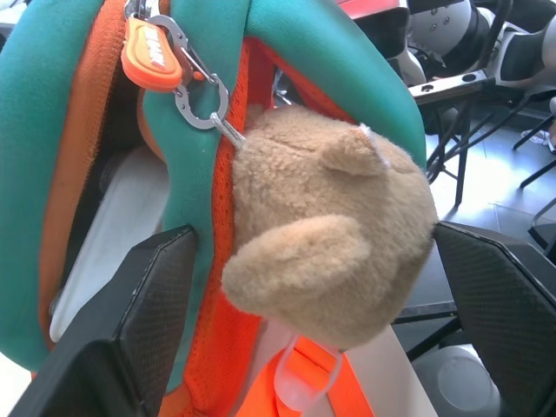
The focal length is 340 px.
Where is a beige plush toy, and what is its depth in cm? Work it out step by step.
Position in the image: (336, 213)
Endpoints: (286, 324), (363, 126)
Size in pixels = sqrt((363 - 286)^2 + (324 - 126)^2) = 212 px
Real size ≈ 5.3 cm
Distance = focal length * real size / size in pixels = 340 * 5.3 / 212 = 8.5 cm
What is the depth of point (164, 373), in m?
0.071
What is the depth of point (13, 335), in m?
0.110
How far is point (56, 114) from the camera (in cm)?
9.2
